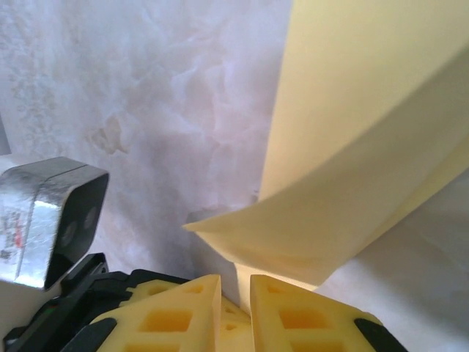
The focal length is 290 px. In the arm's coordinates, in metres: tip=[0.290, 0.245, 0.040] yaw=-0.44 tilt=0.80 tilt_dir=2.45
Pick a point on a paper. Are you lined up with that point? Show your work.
Paper: pixel (370, 132)
Going straight down, the gripper lands at: (290, 253)
Error right in the image ≈ 0.025 m
Error up in the image ≈ 0.050 m
Image right, in the arm's axes = (cos(yaw), sin(yaw)) = (cos(-0.44), sin(-0.44)) = (0.905, -0.426)
Image up, in the arm's axes = (-sin(yaw), cos(yaw)) = (0.426, 0.905)
Move = error right * image right + error up * image up = 0.025 * (0.905, -0.426) + 0.050 * (0.426, 0.905) = (0.044, 0.035) m
New position = tip + move = (0.290, 0.245) + (0.044, 0.035) = (0.334, 0.280) m
Distance to move = sqrt(0.044^2 + 0.035^2) = 0.056 m
Lined up (within 0.02 m)? 0.056 >= 0.02, so no
